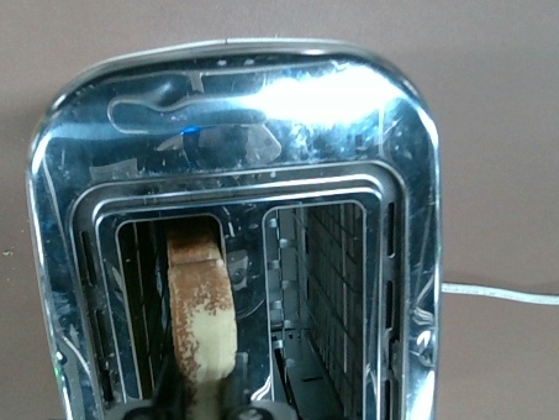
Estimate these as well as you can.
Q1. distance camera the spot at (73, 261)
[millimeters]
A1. about 161 mm

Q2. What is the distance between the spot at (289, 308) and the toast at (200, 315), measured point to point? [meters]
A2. about 0.200 m

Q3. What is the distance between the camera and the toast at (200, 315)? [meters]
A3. about 0.144 m

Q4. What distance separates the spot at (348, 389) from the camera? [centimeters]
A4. about 23.1 cm

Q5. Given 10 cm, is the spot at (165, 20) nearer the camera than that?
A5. nope

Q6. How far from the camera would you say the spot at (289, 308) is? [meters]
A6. about 0.339 m

